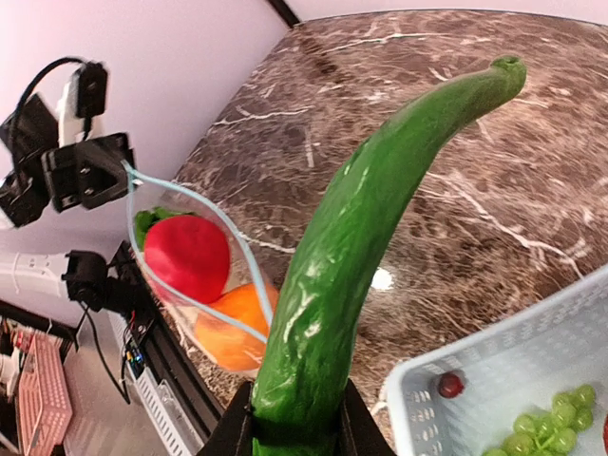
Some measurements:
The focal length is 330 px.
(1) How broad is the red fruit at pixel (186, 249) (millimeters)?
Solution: 75 millimeters
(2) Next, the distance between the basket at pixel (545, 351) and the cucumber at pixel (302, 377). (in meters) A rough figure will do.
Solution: 0.25 meters
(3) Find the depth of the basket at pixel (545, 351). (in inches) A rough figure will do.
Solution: 8 inches
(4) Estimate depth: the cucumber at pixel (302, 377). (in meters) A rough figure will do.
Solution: 0.07 meters
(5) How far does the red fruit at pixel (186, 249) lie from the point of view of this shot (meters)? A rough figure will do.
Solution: 0.25 meters
